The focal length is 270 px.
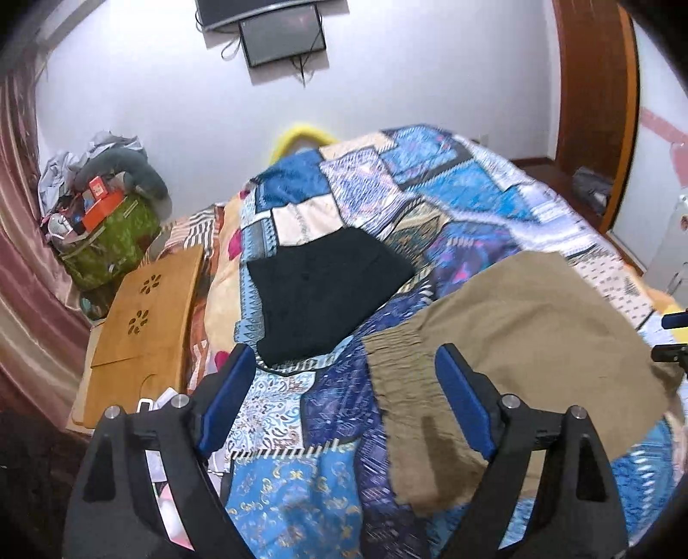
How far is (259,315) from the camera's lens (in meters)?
0.414

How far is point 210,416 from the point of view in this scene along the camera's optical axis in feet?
0.199

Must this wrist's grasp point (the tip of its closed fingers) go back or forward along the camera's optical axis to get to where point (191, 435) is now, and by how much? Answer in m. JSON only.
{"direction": "back", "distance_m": 0.078}

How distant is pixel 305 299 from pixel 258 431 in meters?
0.223

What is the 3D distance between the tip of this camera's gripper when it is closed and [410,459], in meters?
0.094

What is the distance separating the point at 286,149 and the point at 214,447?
149.2cm

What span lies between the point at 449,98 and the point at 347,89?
2.153 feet

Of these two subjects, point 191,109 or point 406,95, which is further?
point 406,95

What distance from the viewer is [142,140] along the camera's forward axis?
1.015 metres

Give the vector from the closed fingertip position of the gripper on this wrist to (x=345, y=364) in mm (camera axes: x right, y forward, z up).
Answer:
(0, 173, -70)

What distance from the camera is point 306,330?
1.236ft

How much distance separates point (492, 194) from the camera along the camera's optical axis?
0.525 m

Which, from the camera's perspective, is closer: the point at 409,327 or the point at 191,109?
the point at 409,327

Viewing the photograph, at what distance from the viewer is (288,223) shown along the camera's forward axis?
58.0 cm

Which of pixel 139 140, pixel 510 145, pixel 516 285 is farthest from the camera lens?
pixel 510 145

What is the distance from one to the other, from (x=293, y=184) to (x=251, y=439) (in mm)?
573

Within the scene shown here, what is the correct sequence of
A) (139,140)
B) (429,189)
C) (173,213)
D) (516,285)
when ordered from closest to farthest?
(516,285) < (429,189) < (139,140) < (173,213)

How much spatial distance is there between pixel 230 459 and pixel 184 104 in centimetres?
153.4

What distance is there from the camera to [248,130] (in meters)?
1.194

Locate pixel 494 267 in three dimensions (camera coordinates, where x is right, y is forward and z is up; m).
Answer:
(0.163, 0.256, 0.010)

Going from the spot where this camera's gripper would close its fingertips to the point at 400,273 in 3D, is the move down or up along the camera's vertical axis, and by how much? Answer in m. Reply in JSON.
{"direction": "up", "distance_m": 0.040}

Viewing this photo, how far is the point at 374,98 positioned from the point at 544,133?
5.237 ft

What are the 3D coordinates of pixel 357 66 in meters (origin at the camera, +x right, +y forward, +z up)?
(0.064, 1.079, 1.127)

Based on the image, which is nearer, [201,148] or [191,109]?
[191,109]

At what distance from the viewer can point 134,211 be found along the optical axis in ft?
3.491

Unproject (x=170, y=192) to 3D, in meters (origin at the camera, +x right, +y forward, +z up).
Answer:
(-1.050, 1.274, 0.505)

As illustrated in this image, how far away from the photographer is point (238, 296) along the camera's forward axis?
1.482ft
